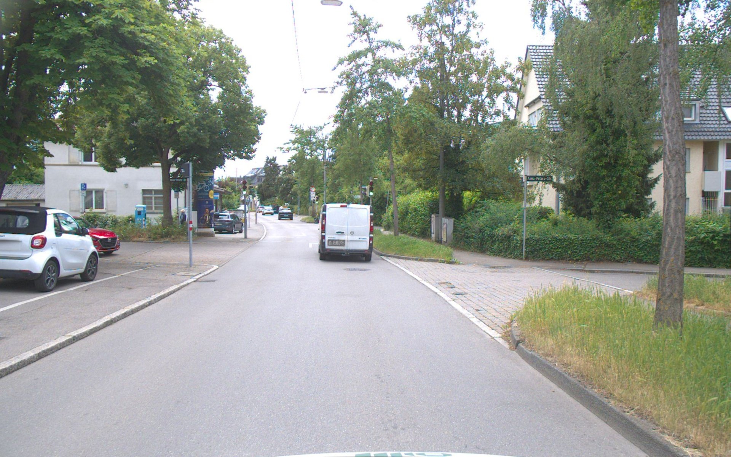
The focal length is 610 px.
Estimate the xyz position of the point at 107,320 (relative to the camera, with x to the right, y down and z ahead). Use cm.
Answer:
(-387, 133, 901)

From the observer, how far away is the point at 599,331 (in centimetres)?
635

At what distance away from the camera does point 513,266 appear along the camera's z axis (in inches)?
787

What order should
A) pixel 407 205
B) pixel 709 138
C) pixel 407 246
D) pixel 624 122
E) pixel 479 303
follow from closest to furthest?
pixel 479 303 → pixel 624 122 → pixel 407 246 → pixel 709 138 → pixel 407 205

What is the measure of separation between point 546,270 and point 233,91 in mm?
20053

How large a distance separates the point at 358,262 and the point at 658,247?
10.0 meters

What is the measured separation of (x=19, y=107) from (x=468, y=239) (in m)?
18.6

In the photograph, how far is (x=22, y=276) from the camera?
37.7 feet

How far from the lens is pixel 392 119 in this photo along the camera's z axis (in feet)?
86.6

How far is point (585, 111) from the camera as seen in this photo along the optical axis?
2112 centimetres

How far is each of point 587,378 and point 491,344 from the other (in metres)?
2.28

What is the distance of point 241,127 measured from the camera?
104 ft

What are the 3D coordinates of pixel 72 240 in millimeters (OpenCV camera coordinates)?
(-6118, 302, 12563)

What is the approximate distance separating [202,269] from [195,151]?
17.6 metres

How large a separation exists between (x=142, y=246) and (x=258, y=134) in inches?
335

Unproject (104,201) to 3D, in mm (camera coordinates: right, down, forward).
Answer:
(-18355, -1512, 42302)

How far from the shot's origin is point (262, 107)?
107 feet

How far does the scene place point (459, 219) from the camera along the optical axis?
33.1 meters

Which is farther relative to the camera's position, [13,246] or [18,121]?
[18,121]

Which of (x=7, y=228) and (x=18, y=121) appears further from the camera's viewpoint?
(x=18, y=121)

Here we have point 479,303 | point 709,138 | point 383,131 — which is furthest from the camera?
point 709,138

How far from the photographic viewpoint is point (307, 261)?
2037cm

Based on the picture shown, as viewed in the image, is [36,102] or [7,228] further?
[36,102]
